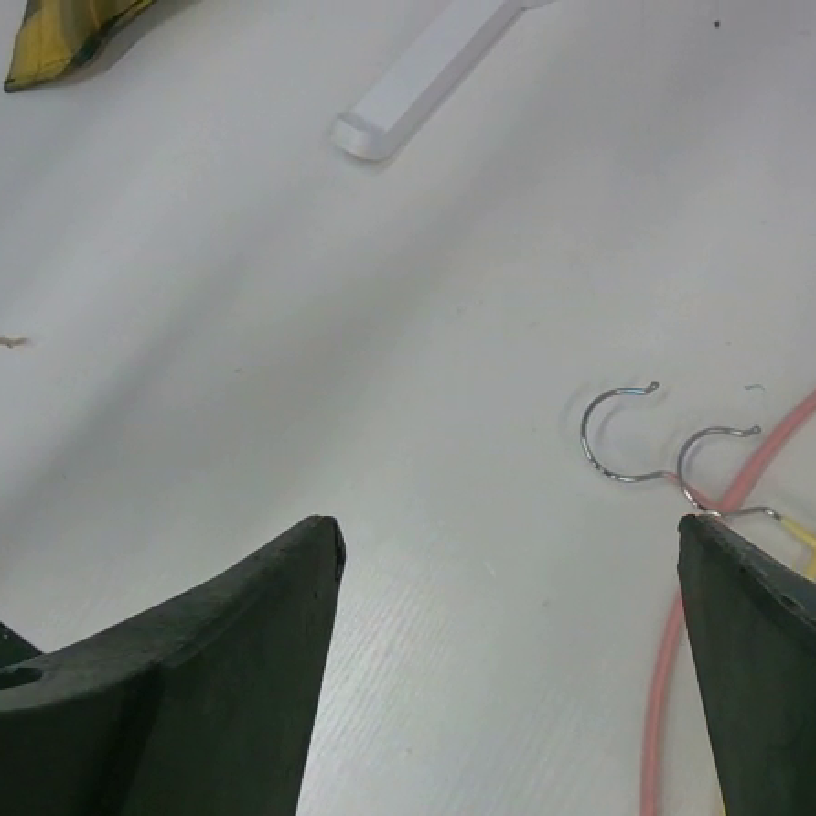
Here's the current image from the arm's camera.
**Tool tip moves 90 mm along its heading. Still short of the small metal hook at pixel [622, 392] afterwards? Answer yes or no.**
Yes

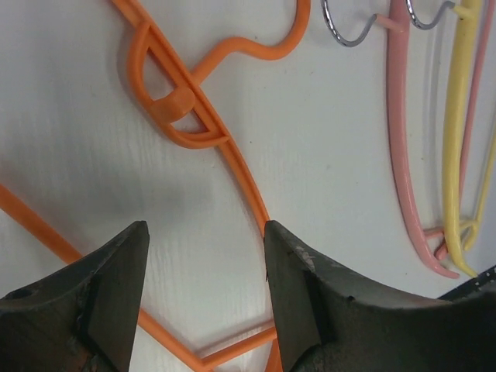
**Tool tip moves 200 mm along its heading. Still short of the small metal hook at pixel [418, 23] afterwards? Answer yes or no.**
No

